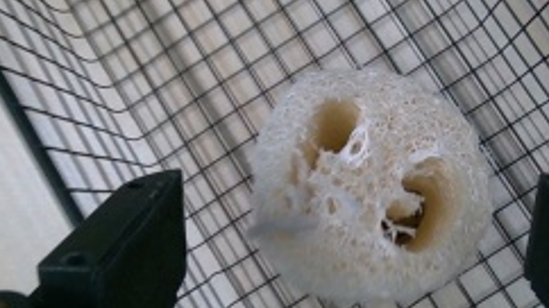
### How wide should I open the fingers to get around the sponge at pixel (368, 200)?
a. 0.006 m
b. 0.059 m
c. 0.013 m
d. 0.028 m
b

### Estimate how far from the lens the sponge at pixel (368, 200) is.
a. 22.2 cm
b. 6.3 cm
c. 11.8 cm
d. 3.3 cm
c

